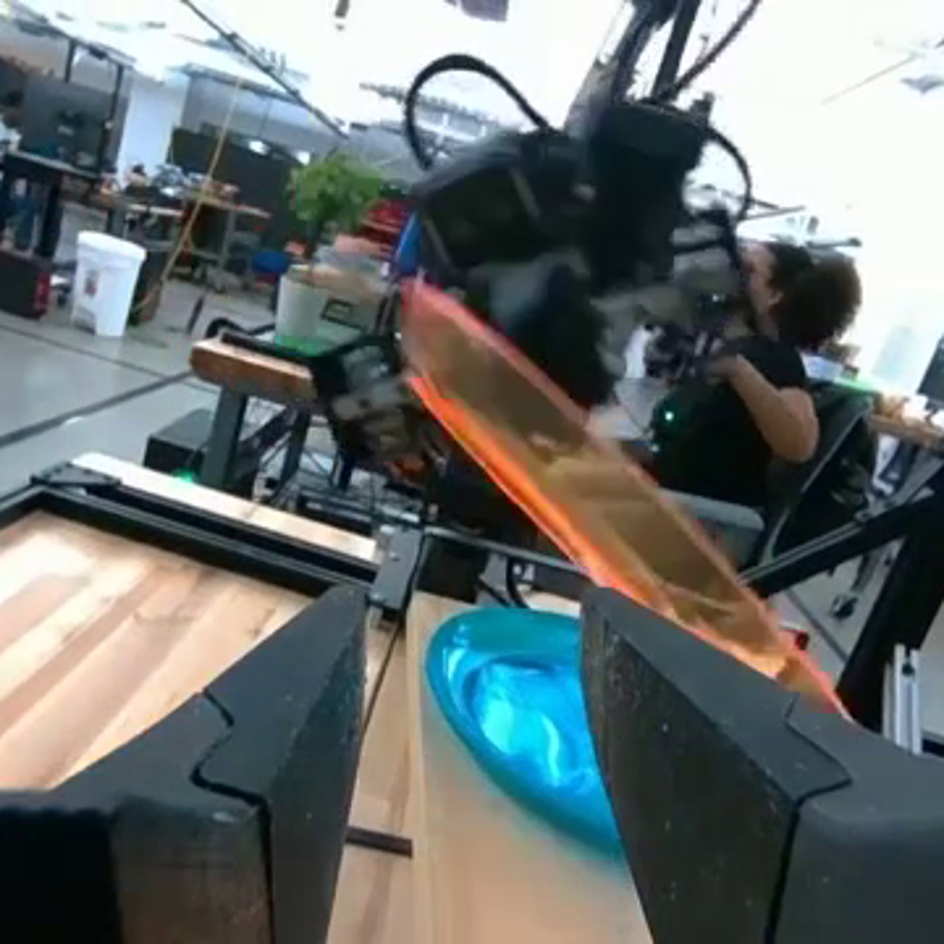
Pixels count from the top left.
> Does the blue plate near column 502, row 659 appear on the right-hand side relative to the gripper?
Yes.
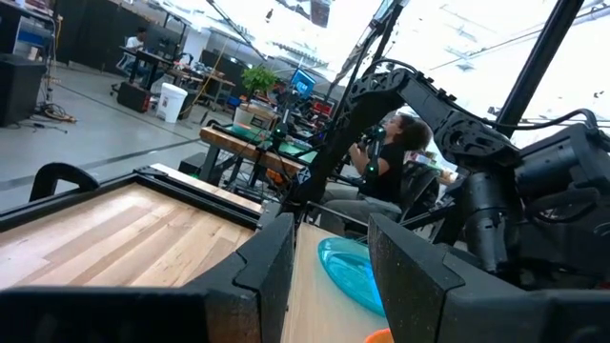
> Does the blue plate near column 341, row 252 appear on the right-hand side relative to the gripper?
Yes.
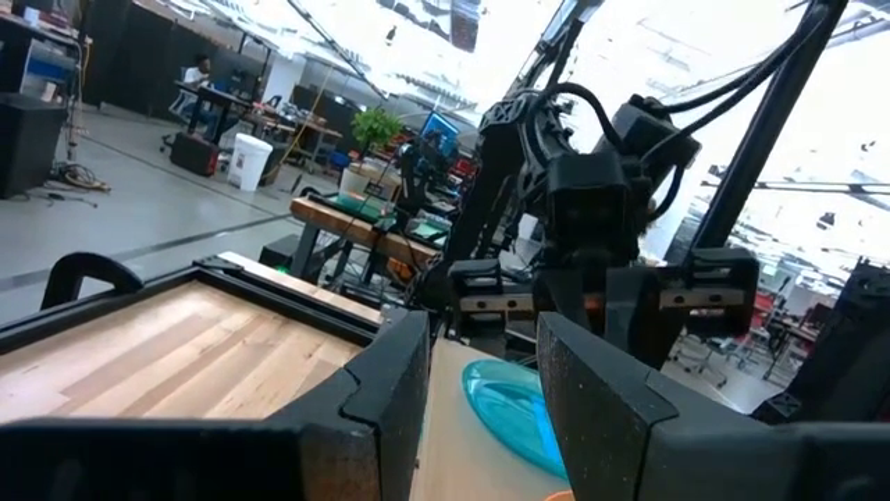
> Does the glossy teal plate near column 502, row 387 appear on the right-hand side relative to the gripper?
Yes.
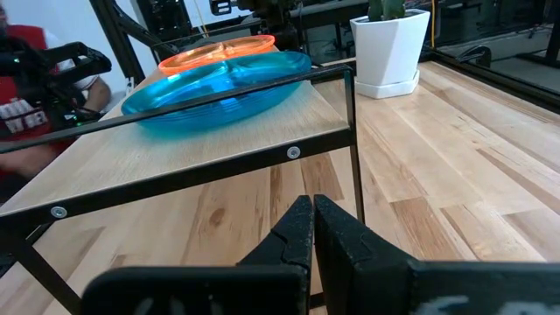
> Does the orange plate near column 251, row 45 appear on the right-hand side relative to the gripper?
No.
